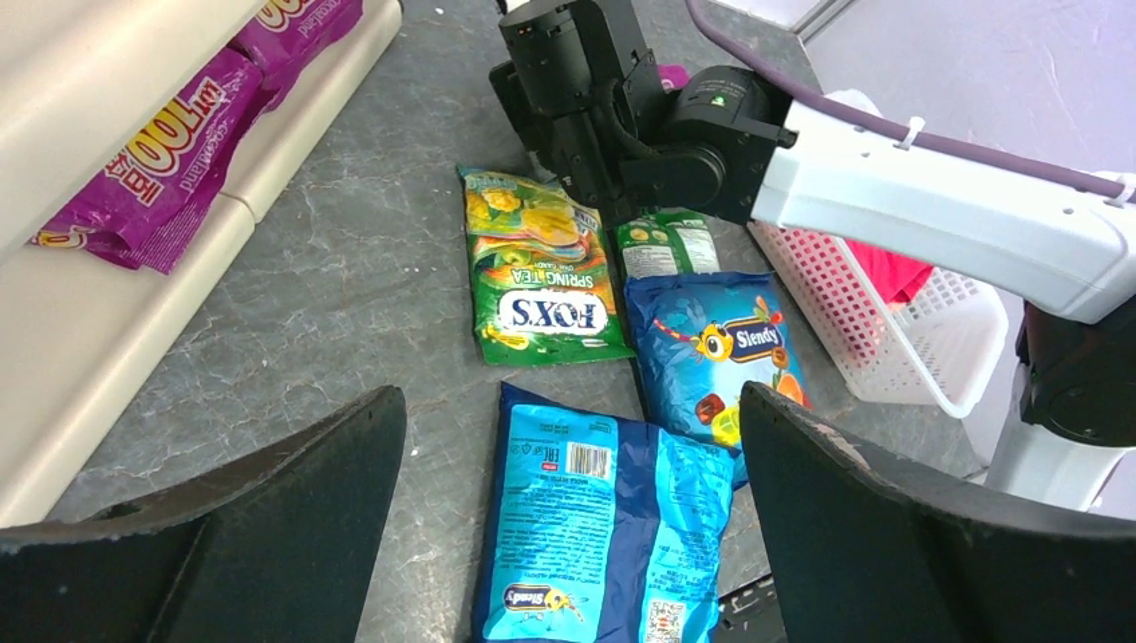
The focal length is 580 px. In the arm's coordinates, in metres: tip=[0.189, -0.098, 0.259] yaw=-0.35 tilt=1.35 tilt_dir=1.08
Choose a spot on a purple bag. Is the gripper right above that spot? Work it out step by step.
Purple bag: at (127, 217)
Going straight down, the gripper lands at: (361, 506)
Error right in the picture ~ -0.141 m
Error up in the picture ~ 0.119 m
Picture right, in the arm's axes = (cos(yaw), sin(yaw)) = (cos(-0.35), sin(-0.35)) = (0.939, -0.343)
Picture up, in the arm's axes = (-sin(yaw), cos(yaw)) = (0.343, 0.939)
Move = error right * picture right + error up * picture up = -0.141 * (0.939, -0.343) + 0.119 * (0.343, 0.939) = (-0.092, 0.160) m
New position = tip + move = (0.189, -0.098) + (-0.092, 0.160) = (0.097, 0.062) m
Distance to move = sqrt((-0.092)**2 + 0.160**2) = 0.185 m
Lined up (within 0.02 m)? 0.185 >= 0.02, so no
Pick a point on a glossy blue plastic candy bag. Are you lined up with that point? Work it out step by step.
Glossy blue plastic candy bag: at (608, 509)
Going straight down, the gripper lands at: (361, 506)
Error right in the picture ~ 0.151 m
Error up in the picture ~ 0.002 m
Picture right, in the arm's axes = (cos(yaw), sin(yaw)) = (cos(-0.35), sin(-0.35)) = (0.939, -0.343)
Picture up, in the arm's axes = (-sin(yaw), cos(yaw)) = (0.343, 0.939)
Move = error right * picture right + error up * picture up = 0.151 * (0.939, -0.343) + 0.002 * (0.343, 0.939) = (0.142, -0.050) m
New position = tip + move = (0.189, -0.098) + (0.142, -0.050) = (0.331, -0.148) m
Distance to move = sqrt(0.142**2 + (-0.050)**2) = 0.151 m
Lined up (within 0.02 m)? 0.151 >= 0.02, so no
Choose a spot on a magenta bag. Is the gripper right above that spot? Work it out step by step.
Magenta bag: at (294, 27)
Going straight down, the gripper lands at: (361, 506)
Error right in the picture ~ -0.096 m
Error up in the picture ~ 0.277 m
Picture right, in the arm's axes = (cos(yaw), sin(yaw)) = (cos(-0.35), sin(-0.35)) = (0.939, -0.343)
Picture up, in the arm's axes = (-sin(yaw), cos(yaw)) = (0.343, 0.939)
Move = error right * picture right + error up * picture up = -0.096 * (0.939, -0.343) + 0.277 * (0.343, 0.939) = (0.005, 0.293) m
New position = tip + move = (0.189, -0.098) + (0.005, 0.293) = (0.194, 0.195) m
Distance to move = sqrt(0.005**2 + 0.293**2) = 0.293 m
Lined up (within 0.02 m)? 0.293 >= 0.02, so no
